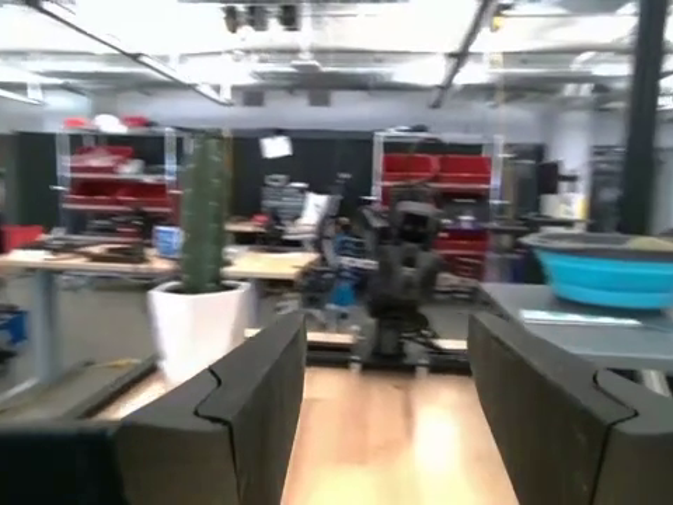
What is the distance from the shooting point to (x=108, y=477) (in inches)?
1.40

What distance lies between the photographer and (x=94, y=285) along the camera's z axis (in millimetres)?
4669

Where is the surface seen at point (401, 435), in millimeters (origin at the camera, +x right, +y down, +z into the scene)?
(78, 219, 537)

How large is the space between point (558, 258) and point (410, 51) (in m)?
4.71

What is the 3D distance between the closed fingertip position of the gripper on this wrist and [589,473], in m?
0.05

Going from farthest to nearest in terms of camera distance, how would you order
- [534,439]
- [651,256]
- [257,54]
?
[257,54] > [651,256] > [534,439]

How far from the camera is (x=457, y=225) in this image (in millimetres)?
4475

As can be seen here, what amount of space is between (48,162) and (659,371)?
559.6cm

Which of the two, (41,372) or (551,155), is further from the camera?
(551,155)

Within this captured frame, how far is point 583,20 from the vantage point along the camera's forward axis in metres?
4.08

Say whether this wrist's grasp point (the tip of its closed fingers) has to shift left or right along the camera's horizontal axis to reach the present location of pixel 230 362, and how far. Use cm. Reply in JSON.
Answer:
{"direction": "left", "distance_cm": 3.1}

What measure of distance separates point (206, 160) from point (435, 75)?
485.7 cm

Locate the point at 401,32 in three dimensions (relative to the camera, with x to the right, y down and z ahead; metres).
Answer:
(0.645, -2.166, 4.462)

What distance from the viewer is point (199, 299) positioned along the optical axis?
0.63 meters

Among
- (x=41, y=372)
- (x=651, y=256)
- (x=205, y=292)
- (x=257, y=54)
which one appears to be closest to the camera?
(x=651, y=256)

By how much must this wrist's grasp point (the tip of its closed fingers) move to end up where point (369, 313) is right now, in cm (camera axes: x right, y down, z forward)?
(4.1, 7.9, 62.9)

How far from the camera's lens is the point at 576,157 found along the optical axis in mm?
4839

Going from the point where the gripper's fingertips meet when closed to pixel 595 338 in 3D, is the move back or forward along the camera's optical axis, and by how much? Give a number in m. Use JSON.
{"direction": "forward", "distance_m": 0.308}

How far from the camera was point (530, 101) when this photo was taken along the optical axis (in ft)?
16.12

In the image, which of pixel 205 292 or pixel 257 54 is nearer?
pixel 205 292

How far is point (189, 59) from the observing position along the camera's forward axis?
5060 mm

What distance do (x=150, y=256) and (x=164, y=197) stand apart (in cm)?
270.7

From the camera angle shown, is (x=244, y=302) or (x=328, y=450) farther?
(x=244, y=302)

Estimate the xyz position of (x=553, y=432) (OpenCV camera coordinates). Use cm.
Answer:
(3.4, 2.8, 7.0)

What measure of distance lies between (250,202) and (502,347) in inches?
198.31

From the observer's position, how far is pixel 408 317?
740 mm

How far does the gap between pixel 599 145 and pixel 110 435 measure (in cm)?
568.2
